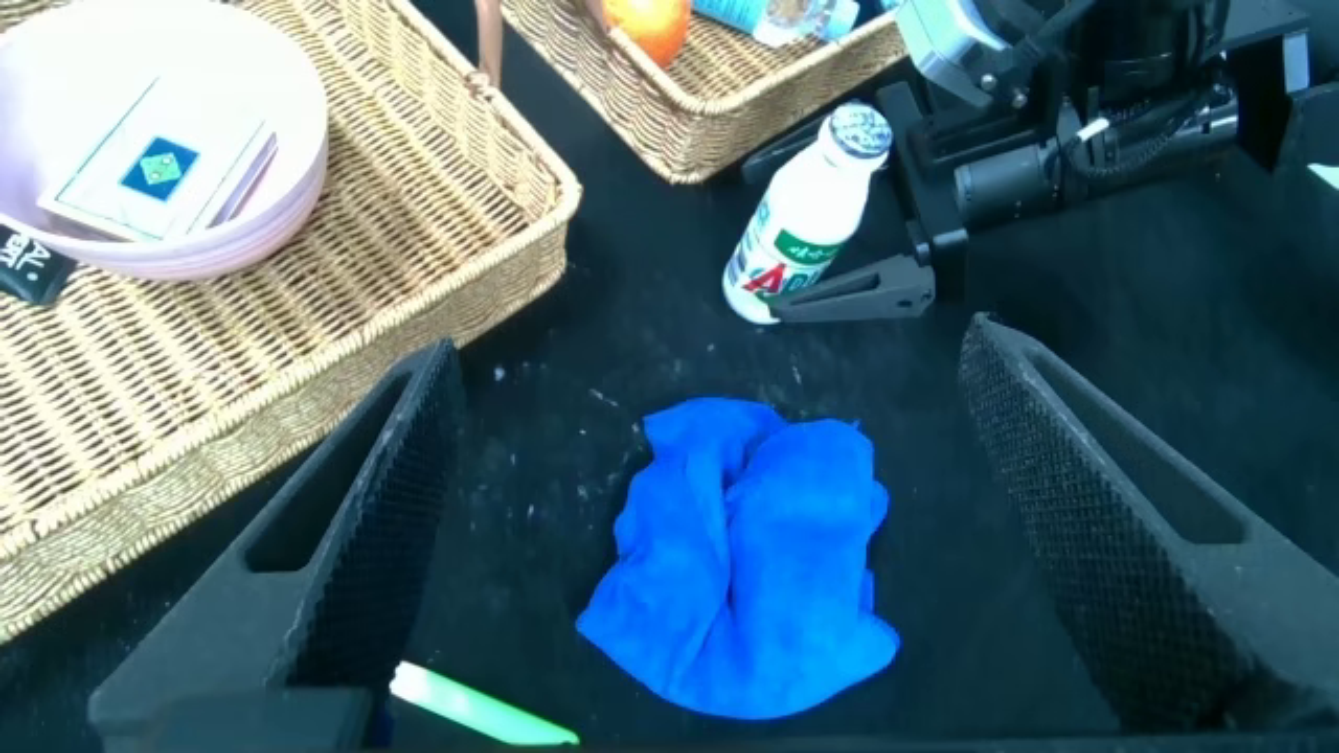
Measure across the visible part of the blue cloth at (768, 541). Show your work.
Physical span ≈ 14.5 cm
Endpoints: (711, 713), (808, 423)
Span in pixels = √((808 − 711)² + (713 − 423)²) = 306 px
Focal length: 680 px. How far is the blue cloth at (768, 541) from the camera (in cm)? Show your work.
Distance = focal length × physical span ÷ span in pixels = 680 × 14.5 ÷ 306 = 32.2 cm
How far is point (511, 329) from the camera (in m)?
0.390
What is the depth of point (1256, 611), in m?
0.071
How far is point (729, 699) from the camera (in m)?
0.304
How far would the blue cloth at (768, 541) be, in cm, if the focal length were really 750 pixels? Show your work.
Distance = focal length × physical span ÷ span in pixels = 750 × 14.5 ÷ 306 = 35.5 cm
